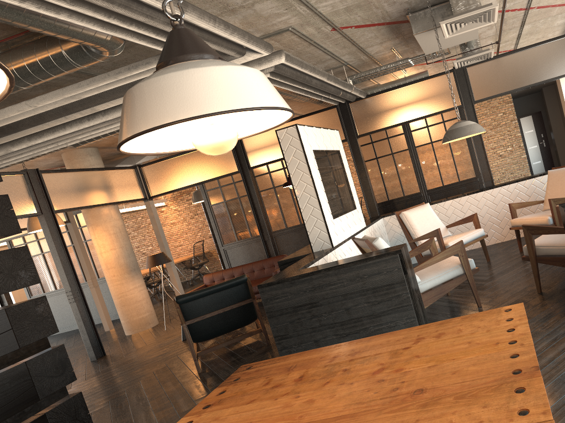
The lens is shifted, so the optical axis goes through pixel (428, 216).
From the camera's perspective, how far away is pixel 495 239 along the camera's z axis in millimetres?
6762

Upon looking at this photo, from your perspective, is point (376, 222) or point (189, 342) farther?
point (376, 222)

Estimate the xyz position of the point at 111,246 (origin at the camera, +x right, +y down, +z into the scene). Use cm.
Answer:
(-512, 49, 742)

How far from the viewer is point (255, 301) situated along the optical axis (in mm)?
4834

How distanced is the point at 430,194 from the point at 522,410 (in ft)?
25.0

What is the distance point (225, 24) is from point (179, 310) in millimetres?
2757

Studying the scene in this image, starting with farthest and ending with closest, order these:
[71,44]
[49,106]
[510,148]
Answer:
[510,148] → [49,106] → [71,44]

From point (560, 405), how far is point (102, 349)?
6.82 metres

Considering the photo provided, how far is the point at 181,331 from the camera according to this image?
6699 mm

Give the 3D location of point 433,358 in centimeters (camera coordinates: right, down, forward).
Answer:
(2, 44, 141)

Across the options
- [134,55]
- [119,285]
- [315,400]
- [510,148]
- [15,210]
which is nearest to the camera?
[315,400]

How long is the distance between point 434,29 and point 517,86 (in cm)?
262

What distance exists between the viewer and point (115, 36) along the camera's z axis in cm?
299

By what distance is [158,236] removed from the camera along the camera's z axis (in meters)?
8.19

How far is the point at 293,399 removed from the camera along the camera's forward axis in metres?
1.39

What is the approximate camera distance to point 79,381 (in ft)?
18.0

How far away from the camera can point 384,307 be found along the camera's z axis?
3.46 m

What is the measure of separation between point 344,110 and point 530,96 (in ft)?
27.2

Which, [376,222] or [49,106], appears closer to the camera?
[49,106]

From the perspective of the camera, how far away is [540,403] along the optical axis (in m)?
1.02

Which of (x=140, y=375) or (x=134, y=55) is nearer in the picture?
(x=134, y=55)

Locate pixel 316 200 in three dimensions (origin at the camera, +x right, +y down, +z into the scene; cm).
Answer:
(-112, -16, 463)

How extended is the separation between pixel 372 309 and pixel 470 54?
4.59m
